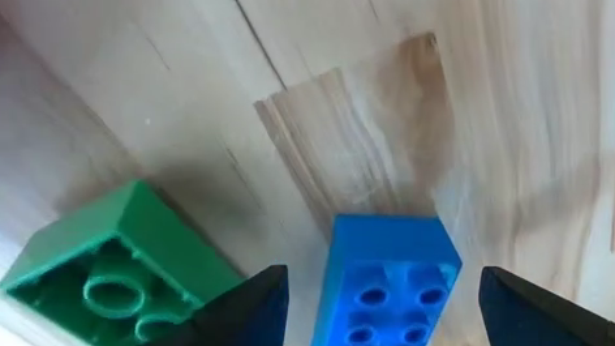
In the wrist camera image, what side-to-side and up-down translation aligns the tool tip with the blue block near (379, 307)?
Left by 3 millimetres, down by 6 millimetres.
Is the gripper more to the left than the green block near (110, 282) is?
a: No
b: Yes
a: No
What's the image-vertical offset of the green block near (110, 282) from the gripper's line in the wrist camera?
Up by 7 millimetres.
